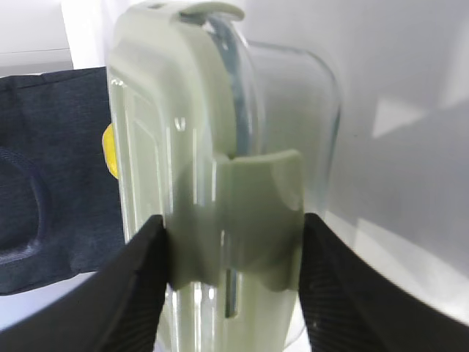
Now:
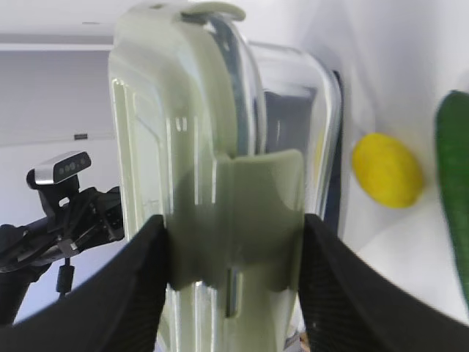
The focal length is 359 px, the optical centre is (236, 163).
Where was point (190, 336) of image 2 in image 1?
moved
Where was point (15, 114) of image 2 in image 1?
out of view
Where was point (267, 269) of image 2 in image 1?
moved
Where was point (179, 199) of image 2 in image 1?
moved
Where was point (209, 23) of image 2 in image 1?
moved
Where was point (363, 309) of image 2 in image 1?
on the gripper
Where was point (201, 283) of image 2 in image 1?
moved
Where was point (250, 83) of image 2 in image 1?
moved
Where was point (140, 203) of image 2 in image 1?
moved
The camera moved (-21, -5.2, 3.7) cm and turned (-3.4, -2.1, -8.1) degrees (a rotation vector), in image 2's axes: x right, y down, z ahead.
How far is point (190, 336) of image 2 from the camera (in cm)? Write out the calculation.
Match in image 1: it moved, so can't triangulate
Depth by eye ≈ 11.2 cm
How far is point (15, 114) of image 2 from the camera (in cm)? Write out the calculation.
Match in image 1: out of view, so can't triangulate
Depth by eye ≈ 118.5 cm
